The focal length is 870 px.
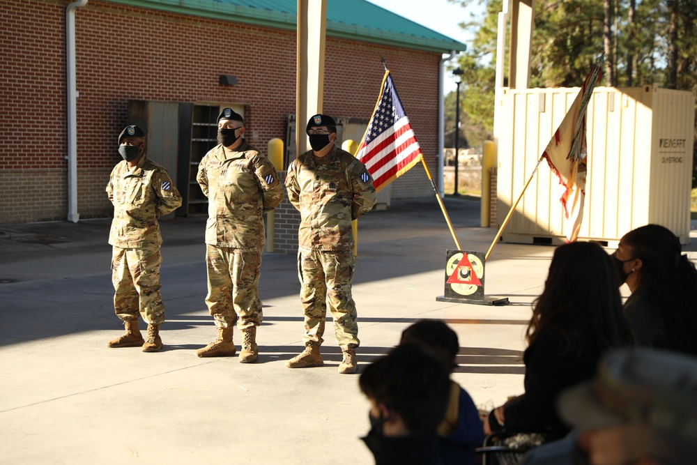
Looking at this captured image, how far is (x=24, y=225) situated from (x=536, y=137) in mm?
9765

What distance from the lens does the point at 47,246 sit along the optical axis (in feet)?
47.5

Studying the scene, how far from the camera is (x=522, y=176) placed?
15.4 m

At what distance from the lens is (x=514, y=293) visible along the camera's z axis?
33.6 feet

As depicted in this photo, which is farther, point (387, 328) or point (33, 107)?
point (33, 107)

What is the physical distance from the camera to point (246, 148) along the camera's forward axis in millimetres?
6754

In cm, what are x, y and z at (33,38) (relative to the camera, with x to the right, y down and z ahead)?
(-615, -379, 1709)

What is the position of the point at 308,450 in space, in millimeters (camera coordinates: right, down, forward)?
(-216, 1174, 4723)

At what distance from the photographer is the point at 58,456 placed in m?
4.60

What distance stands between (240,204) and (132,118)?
12.8 m

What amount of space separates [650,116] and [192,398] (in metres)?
10.7

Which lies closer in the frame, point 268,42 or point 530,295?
point 530,295

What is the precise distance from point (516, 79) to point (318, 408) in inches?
470

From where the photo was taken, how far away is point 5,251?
44.9 ft

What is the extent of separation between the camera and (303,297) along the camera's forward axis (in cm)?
650

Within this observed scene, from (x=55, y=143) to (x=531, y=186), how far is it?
9469mm

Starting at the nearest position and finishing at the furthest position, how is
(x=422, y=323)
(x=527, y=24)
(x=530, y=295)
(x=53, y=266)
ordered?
(x=422, y=323) → (x=530, y=295) → (x=53, y=266) → (x=527, y=24)

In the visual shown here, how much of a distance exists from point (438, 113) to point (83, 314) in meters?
20.0

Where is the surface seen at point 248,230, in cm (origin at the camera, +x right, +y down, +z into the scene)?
(-76, -2, 661)

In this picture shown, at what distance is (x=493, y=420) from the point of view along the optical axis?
11.5ft

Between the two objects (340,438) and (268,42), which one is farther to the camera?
(268,42)

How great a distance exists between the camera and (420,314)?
8766 mm

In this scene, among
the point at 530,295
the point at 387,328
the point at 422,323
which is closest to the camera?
the point at 422,323
